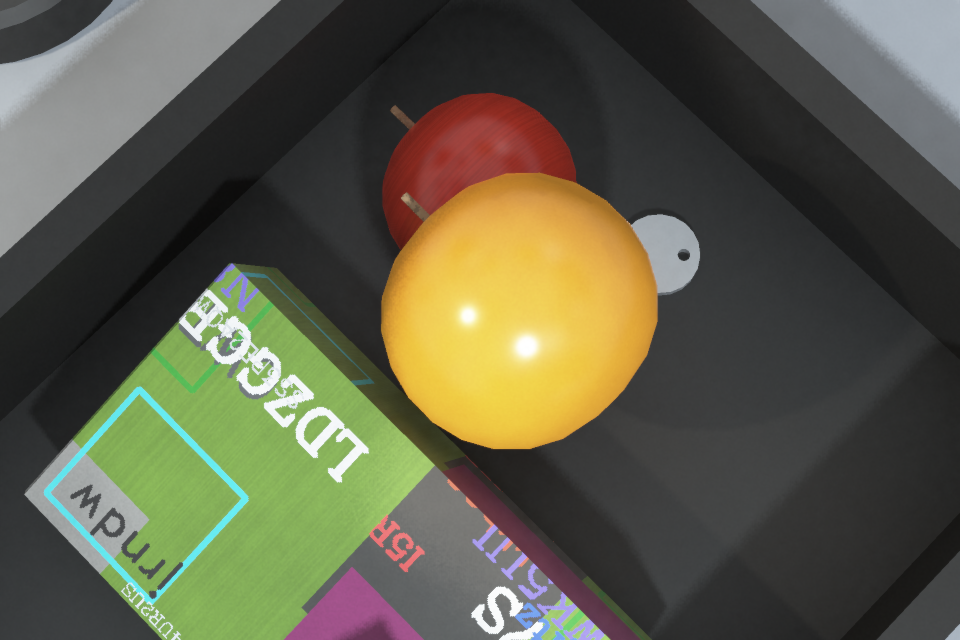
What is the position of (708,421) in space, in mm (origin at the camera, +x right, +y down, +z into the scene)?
(72, 32, 590)

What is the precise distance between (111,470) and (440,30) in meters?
0.19

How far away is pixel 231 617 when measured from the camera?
532mm

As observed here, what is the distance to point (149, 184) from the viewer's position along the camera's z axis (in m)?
0.54

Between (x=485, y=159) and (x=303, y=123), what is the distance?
0.08 m

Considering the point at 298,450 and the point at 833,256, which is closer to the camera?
the point at 298,450

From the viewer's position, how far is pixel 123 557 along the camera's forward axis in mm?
539

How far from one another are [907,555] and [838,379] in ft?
0.19

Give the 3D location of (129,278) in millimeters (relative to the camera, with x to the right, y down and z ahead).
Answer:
(-109, -13, 582)

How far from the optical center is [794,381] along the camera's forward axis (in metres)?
0.59

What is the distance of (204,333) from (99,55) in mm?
134

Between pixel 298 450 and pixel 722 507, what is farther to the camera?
pixel 722 507

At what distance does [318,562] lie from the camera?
1.728 ft

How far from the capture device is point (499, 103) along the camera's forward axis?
55.9 cm

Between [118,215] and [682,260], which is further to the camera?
[682,260]

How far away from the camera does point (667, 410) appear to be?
1.937 ft

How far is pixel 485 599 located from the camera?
51.6 centimetres

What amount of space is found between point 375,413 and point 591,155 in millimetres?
134

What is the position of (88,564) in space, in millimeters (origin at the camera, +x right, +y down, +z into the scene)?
(-122, 76, 579)

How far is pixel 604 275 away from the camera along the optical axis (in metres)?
0.49

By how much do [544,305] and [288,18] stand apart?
127 millimetres
